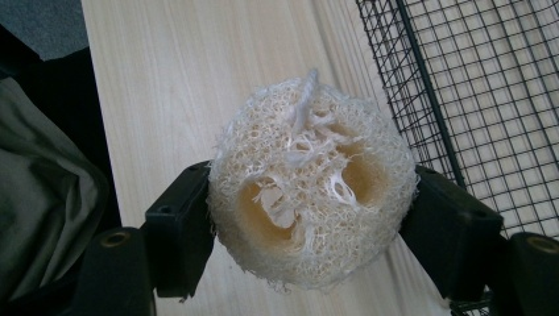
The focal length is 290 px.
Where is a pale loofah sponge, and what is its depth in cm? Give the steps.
Pixel: (313, 181)
Opposite edges: (258, 277), (356, 99)
Apparent size = sqrt((356 - 258)^2 + (277 - 99)^2) = 203 px
True size: about 5.2 cm
Distance = focal length * true size / apparent size = 290 * 5.2 / 203 = 7.4 cm
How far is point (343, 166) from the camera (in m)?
0.070
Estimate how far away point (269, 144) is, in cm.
6.9
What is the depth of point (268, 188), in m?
0.072
